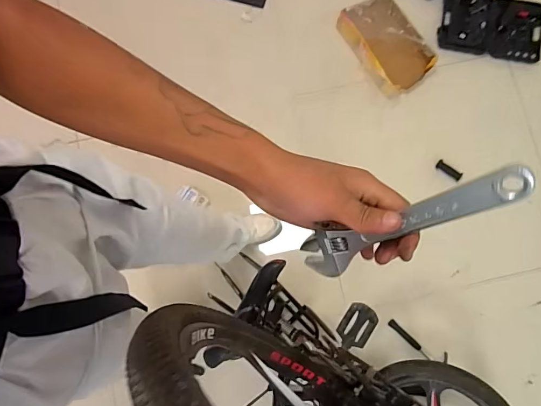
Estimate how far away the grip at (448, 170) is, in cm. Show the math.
Opposite edges: (436, 162), (461, 178)
True size ≈ 10.5 cm
Apparent size = √((461 − 436)² + (178 − 162)²) = 30 px
Focal length ≈ 400 px
Depth = focal length × true size ÷ apparent size = 400 × 10.5 ÷ 30 = 140.0 cm
